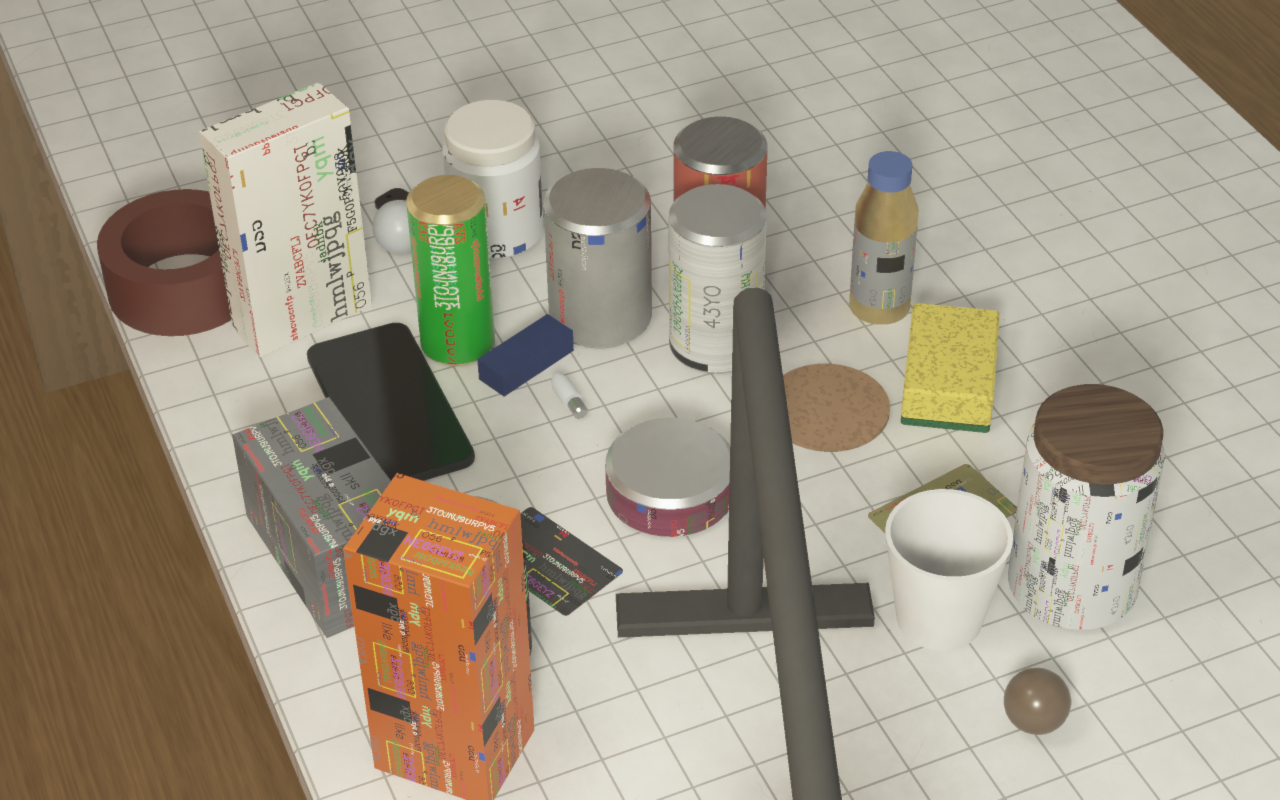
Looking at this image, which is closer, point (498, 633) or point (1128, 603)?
point (498, 633)

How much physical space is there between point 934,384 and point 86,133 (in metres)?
0.72

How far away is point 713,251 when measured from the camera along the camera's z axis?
1.54 metres

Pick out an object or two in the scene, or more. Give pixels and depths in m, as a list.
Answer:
- jar (500, 168): 1.653 m
- coaster (834, 407): 1.582 m

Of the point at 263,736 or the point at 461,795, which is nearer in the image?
the point at 461,795

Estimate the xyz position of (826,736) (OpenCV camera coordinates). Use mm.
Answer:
(84, 151, 1037)

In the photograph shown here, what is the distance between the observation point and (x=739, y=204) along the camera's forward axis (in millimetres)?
1558

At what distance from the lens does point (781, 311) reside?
166.4 centimetres

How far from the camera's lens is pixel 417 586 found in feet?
4.03

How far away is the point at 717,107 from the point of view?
185.0 centimetres

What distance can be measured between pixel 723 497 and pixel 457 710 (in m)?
0.28

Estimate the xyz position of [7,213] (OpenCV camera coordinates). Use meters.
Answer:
(-0.674, -0.199, 2.457)

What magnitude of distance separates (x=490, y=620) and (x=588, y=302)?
0.40 m

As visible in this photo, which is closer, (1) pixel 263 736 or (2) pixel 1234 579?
(2) pixel 1234 579

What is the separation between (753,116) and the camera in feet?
6.04

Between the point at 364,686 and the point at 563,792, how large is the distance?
0.14 metres

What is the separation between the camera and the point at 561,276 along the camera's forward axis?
1.60 meters

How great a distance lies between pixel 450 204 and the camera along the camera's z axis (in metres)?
1.54
